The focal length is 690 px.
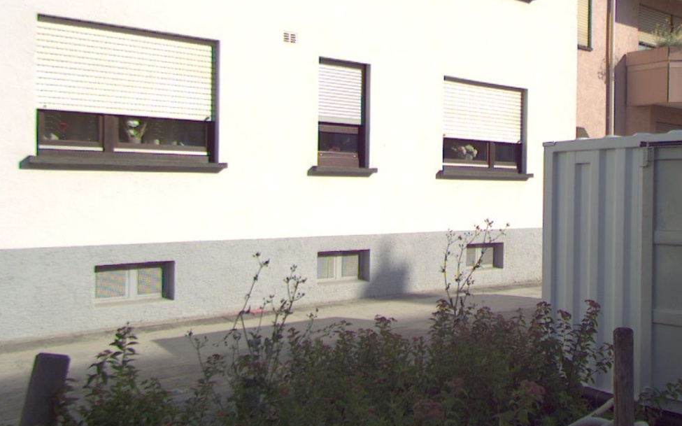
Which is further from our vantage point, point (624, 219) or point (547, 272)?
point (547, 272)

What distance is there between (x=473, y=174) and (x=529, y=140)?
4.53 feet

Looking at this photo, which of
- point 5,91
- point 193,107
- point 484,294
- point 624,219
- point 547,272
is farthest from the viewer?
point 484,294

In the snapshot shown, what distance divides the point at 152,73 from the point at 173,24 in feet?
1.79

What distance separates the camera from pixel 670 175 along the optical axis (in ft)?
14.1

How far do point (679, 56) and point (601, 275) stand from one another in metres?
11.6

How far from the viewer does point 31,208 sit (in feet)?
22.6

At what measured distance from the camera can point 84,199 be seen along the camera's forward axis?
7158 millimetres

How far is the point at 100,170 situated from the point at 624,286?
16.7ft

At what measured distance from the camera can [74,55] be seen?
7.13m

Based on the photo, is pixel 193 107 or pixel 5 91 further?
pixel 193 107

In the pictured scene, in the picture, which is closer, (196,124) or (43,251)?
(43,251)

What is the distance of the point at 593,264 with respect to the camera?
4944 mm

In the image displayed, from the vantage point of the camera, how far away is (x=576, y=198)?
16.8ft

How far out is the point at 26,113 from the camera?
22.5 ft

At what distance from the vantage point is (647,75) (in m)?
14.9

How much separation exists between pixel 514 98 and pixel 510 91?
4.7 inches

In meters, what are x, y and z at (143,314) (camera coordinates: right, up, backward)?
(-2.01, -1.00, -7.50)

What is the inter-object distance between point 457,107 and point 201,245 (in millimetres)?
4277

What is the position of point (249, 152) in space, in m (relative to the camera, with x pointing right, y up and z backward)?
(-1.02, 0.66, -8.09)

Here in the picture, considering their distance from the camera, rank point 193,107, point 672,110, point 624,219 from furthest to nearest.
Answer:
point 672,110 > point 193,107 > point 624,219

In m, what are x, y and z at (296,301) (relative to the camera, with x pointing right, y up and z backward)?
(-0.51, -1.02, -8.48)

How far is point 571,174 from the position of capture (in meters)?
5.15
